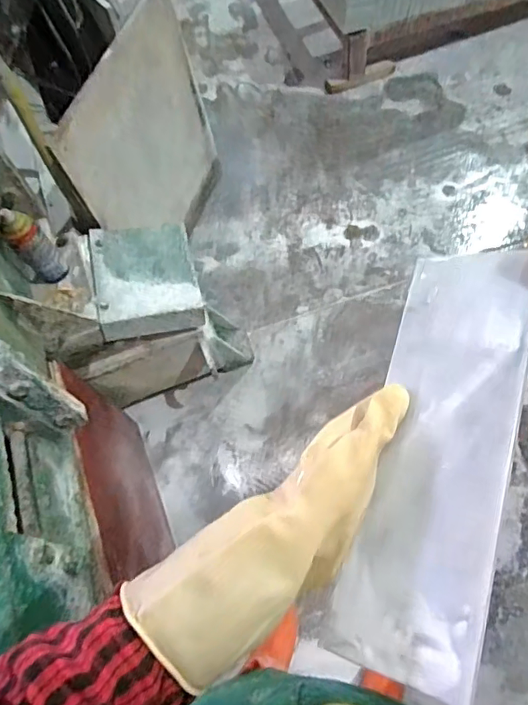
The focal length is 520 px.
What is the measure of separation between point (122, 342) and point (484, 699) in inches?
41.77

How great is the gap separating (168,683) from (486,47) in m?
2.018

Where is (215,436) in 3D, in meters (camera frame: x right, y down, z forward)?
(-0.121, 0.214, 1.322)

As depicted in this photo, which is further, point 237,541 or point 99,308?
point 99,308

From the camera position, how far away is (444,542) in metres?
0.312

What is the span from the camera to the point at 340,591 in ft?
1.115

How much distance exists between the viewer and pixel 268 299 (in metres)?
1.481

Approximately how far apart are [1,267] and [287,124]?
1089 millimetres

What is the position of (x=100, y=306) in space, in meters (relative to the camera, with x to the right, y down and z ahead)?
(-0.332, -0.093, 1.100)

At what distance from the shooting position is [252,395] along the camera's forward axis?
4.474ft

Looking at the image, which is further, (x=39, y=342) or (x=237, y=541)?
(x=39, y=342)

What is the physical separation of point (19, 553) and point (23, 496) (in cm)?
10.5

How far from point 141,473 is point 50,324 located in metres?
0.400

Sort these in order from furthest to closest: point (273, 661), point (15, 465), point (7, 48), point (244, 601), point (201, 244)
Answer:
point (201, 244)
point (7, 48)
point (273, 661)
point (15, 465)
point (244, 601)

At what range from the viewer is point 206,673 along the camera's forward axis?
0.312 m

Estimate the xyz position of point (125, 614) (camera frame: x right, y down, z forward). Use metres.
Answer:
(-0.082, 0.157, 0.313)

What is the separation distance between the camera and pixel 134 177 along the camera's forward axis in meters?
1.296

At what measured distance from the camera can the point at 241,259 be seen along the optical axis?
1.544 meters

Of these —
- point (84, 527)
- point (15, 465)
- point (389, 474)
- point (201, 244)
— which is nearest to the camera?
point (389, 474)

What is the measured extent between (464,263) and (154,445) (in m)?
1.071

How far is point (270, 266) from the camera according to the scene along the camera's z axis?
153.1 cm

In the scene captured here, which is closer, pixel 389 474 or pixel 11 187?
pixel 389 474

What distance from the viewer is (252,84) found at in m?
1.808
